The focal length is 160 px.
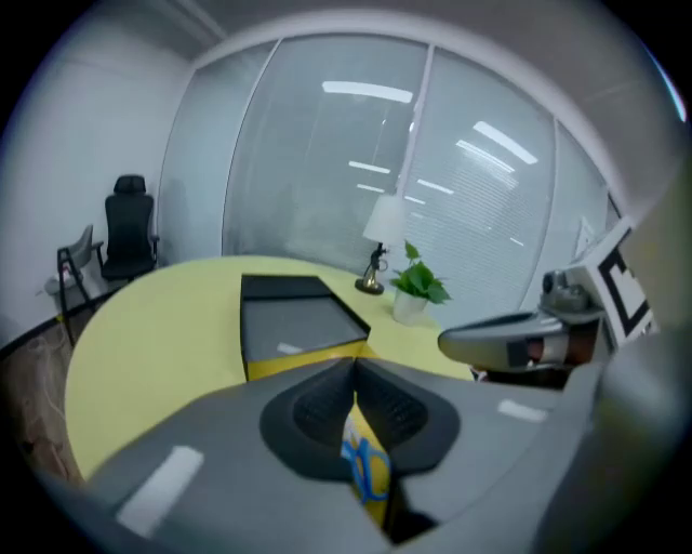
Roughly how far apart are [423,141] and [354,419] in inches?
44.00

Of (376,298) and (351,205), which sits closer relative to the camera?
(376,298)

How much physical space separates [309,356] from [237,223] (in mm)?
1083

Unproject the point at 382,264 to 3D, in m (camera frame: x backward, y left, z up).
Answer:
(-0.662, -0.138, 0.050)

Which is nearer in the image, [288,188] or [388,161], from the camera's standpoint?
[388,161]

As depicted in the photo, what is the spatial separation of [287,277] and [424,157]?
901mm

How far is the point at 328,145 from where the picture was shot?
29.46 inches

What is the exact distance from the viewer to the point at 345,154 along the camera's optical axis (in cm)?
75.5

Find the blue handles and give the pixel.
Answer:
(368, 472)

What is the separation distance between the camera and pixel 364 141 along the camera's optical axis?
72.3 cm

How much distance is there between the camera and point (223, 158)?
2.622 feet

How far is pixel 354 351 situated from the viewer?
0.892 feet

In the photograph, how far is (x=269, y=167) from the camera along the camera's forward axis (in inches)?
31.86

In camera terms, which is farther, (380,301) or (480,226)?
(480,226)

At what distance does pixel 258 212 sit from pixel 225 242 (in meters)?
0.357

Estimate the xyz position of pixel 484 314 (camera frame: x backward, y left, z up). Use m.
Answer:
(-0.896, -0.915, -0.253)

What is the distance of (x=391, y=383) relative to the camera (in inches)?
2.70

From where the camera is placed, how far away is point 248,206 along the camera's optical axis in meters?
0.888
